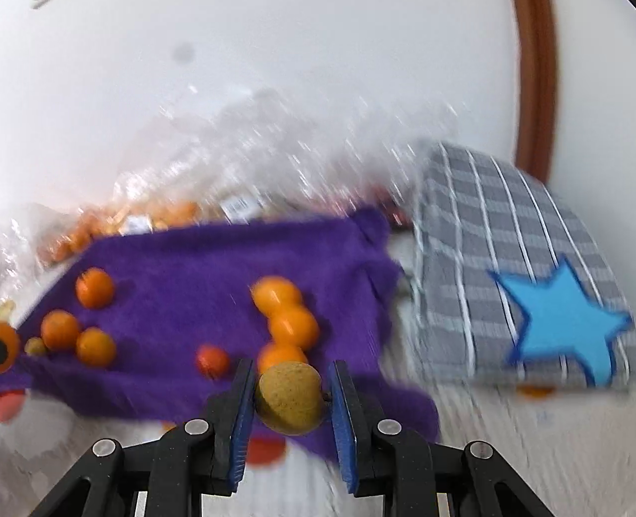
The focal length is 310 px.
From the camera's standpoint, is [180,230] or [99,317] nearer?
[99,317]

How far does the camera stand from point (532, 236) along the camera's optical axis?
274 mm

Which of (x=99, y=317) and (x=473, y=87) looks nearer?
(x=99, y=317)

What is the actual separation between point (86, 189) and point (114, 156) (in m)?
0.090

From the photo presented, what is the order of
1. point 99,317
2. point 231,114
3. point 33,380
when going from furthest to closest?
point 231,114 → point 99,317 → point 33,380

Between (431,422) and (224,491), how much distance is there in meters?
0.130

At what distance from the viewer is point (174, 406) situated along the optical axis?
0.152 metres

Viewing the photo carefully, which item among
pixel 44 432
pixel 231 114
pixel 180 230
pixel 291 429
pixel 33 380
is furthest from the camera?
pixel 231 114

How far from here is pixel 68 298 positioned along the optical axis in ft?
0.840

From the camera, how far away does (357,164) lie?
328 mm

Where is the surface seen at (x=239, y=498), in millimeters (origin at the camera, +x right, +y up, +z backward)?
(-40, -127, -124)

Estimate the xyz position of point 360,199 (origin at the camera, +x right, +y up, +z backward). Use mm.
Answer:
(49, 67, -343)

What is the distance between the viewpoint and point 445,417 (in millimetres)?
160

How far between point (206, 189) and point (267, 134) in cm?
11.3

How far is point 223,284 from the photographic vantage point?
0.925 ft

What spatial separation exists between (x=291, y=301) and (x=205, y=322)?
77 mm

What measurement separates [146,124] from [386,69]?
0.377 metres

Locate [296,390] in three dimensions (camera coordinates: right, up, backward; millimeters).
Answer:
(-7, -44, -96)

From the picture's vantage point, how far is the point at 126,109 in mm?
380

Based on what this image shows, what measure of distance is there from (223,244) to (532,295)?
312mm

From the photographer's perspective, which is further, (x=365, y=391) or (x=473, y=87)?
(x=473, y=87)

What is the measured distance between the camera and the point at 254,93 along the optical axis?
0.400 m

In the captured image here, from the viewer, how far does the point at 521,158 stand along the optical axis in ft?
1.478
